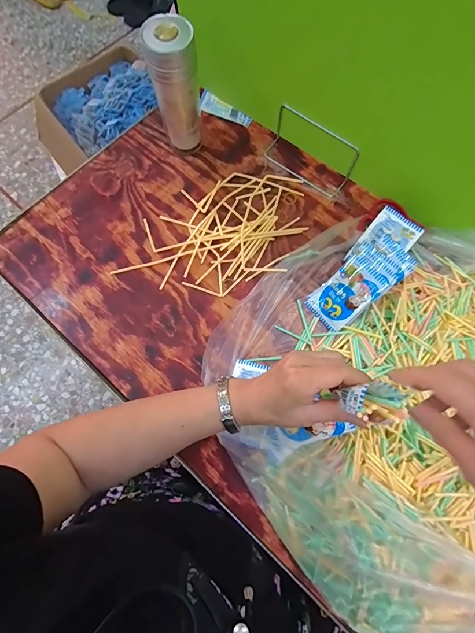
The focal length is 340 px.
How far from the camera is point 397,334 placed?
49.0 centimetres

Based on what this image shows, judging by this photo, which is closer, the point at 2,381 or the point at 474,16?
the point at 474,16

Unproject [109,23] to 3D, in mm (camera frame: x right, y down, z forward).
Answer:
(-515, -1176, 1379)

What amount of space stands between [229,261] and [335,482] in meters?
0.34

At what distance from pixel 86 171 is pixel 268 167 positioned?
0.31 metres

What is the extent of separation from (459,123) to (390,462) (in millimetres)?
588

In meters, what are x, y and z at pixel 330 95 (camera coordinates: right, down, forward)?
(0.176, -0.419, 0.648)

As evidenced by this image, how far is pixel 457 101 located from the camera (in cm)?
59.1

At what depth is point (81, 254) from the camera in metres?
0.56

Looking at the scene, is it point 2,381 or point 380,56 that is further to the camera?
point 2,381

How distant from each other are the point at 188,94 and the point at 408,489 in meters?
0.60

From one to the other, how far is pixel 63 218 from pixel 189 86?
0.943 ft

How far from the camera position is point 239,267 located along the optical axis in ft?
1.78

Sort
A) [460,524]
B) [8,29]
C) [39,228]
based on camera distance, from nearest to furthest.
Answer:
1. [460,524]
2. [39,228]
3. [8,29]

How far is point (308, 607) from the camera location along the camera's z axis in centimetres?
45.4

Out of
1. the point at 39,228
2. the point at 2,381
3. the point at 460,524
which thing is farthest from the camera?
the point at 2,381

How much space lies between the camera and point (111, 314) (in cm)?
52.8

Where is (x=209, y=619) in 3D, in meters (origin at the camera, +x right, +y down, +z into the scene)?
(-0.018, 0.202, 0.229)

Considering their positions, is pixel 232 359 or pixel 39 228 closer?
pixel 232 359

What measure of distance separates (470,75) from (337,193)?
28.5 cm

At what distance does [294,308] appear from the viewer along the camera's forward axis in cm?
52.8

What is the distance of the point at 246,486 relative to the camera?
0.46 metres

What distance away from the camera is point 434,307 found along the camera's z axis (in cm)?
49.3
